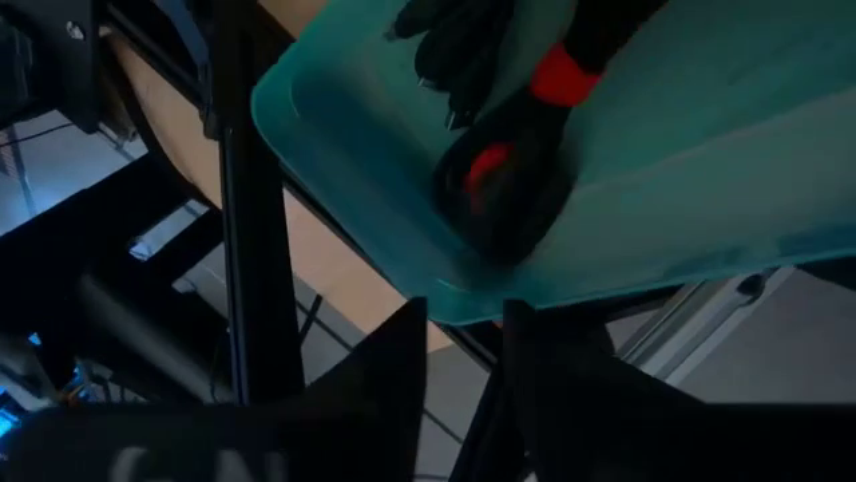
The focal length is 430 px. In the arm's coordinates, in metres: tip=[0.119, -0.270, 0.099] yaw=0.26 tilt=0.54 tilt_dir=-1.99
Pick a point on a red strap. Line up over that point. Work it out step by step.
Red strap: pixel (563, 85)
Where the gripper would land: (549, 118)
Offset right in the picture ≈ 0.003 m
Offset up in the picture ≈ 0.016 m
Picture right, in the arm's axes = (cos(yaw), sin(yaw)) = (cos(0.26), sin(0.26)) = (0.966, 0.257)
Picture up, in the arm's axes = (-sin(yaw), cos(yaw)) = (-0.257, 0.966)
Move = offset right · picture right + offset up · picture up = 0.003 · (0.966, 0.257) + 0.016 · (-0.257, 0.966) = (-0.001, 0.016) m
Target = tip + move = (0.119, -0.270) + (-0.001, 0.016) = (0.118, -0.254) m
Length of the move = √((-0.001)² + 0.016²) = 0.016 m
Lined up before the move (within 0.02 m)? 0.016 < 0.02, so yes
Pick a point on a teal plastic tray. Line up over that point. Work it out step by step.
Teal plastic tray: pixel (712, 139)
Where the gripper would land: (549, 118)
Offset right in the picture ≈ 0.064 m
Offset up in the picture ≈ 0.003 m
Picture right, in the arm's axes = (cos(yaw), sin(yaw)) = (cos(0.26), sin(0.26)) = (0.966, 0.257)
Picture up, in the arm's axes = (-sin(yaw), cos(yaw)) = (-0.257, 0.966)
Move = offset right · picture right + offset up · picture up = 0.064 · (0.966, 0.257) + 0.003 · (-0.257, 0.966) = (0.061, 0.019) m
Target = tip + move = (0.119, -0.270) + (0.061, 0.019) = (0.180, -0.251) m
Length of the move = √(0.061² + 0.019²) = 0.064 m
Lined up before the move (within 0.02 m)? 0.064 ≥ 0.02, so no
